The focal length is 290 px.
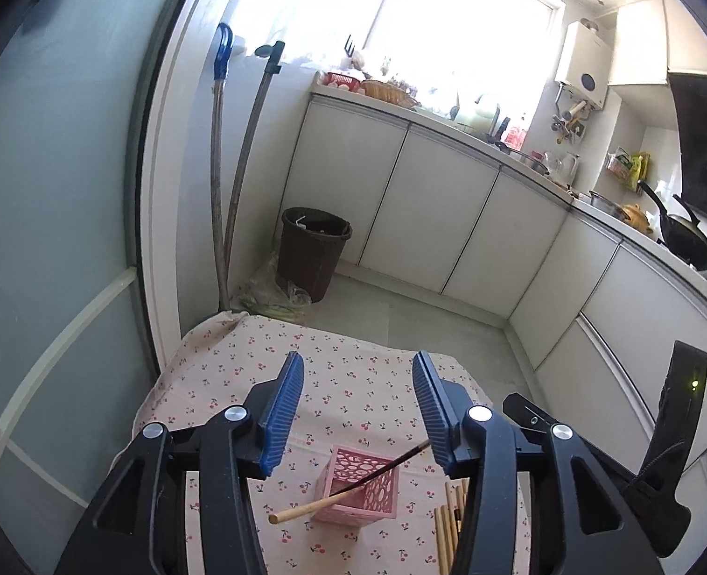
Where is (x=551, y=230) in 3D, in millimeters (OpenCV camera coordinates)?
(898, -263, 1067)

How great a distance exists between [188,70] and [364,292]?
3.713ft

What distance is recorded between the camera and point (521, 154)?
1.095 m

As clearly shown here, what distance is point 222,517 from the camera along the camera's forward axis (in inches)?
1.61

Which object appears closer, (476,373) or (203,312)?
(203,312)

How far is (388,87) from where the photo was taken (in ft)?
3.222

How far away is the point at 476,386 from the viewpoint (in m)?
0.592

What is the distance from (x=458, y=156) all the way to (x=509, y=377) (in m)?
0.947

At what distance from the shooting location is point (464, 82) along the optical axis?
1291 mm

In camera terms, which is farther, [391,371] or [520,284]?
[520,284]

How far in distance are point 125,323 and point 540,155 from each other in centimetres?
189.8

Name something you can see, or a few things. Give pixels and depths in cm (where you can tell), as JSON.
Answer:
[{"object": "pink lattice basket", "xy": [355, 489]}, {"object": "brown bin", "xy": [312, 249], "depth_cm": 95.5}, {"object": "dark chopstick", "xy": [410, 453], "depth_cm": 26.9}, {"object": "pale chopstick", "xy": [303, 508], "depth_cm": 16.9}, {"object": "cherry-print tablecloth", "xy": [355, 394], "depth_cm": 46.6}]

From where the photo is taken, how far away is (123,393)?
289mm

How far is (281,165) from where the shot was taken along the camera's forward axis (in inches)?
39.08

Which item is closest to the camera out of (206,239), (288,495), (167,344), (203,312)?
(288,495)

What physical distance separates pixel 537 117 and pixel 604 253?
1053mm

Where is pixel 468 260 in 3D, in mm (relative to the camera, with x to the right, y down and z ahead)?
(509, -121, 1204)

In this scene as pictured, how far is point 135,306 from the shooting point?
29.7cm
